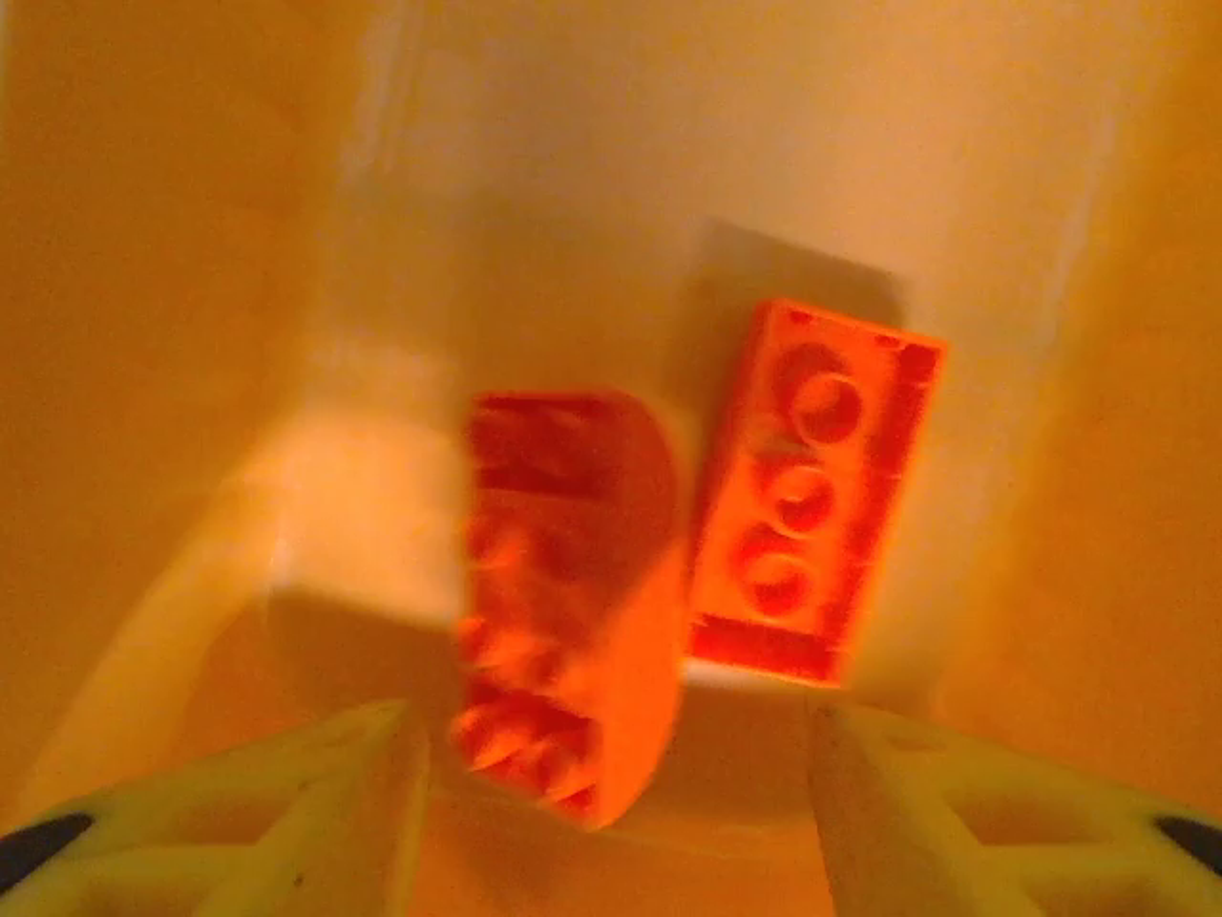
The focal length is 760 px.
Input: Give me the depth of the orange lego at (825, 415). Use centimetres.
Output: 12.8 centimetres
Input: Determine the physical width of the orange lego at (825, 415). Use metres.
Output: 0.032 metres
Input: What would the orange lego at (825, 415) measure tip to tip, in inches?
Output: 2.5 inches
